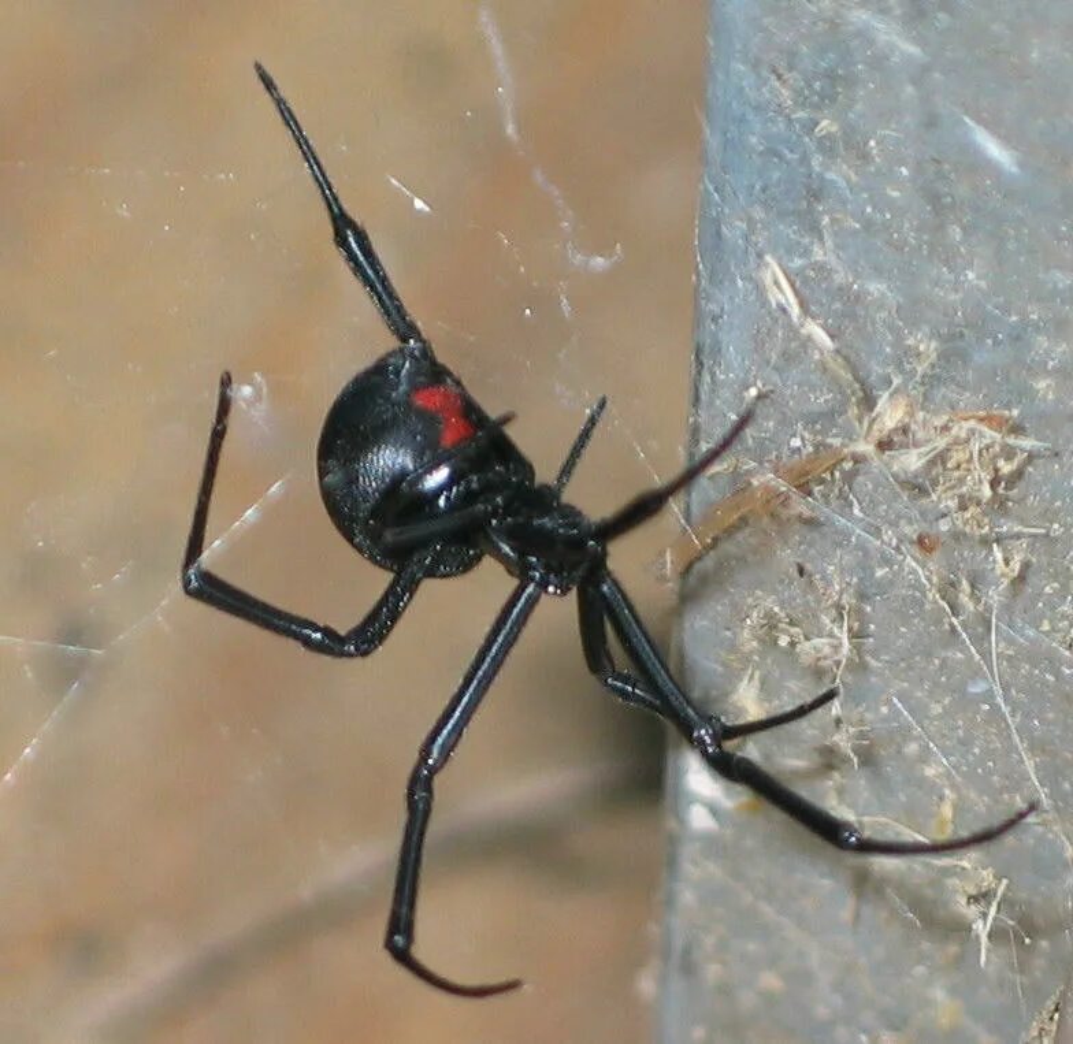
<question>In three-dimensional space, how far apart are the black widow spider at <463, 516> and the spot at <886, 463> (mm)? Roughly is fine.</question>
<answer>21</answer>
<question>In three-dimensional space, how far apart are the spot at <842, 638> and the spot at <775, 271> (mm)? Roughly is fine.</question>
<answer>16</answer>
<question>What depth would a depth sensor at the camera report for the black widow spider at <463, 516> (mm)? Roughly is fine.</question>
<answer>75</answer>
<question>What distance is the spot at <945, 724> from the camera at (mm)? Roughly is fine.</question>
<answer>90</answer>
